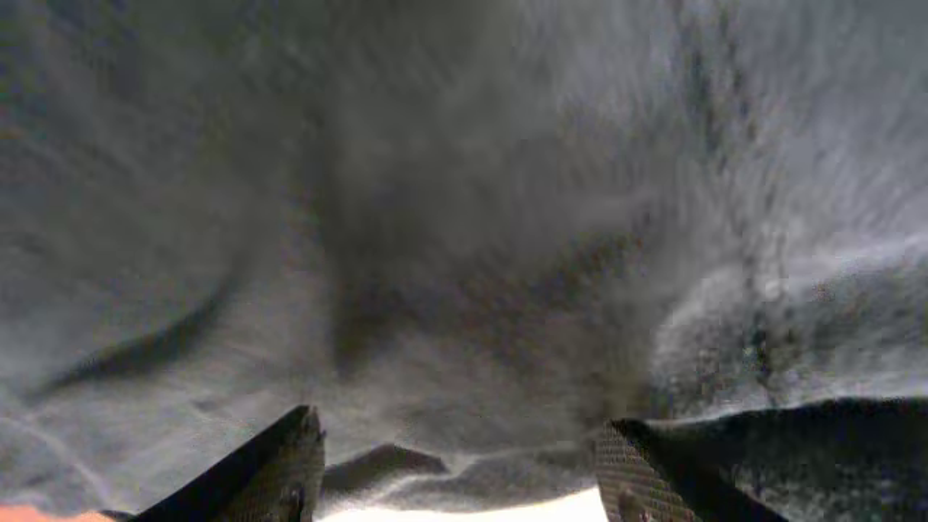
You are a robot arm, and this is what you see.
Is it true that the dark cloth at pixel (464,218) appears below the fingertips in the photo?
no
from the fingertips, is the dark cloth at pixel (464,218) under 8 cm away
yes
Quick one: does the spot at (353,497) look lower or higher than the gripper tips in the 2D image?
lower
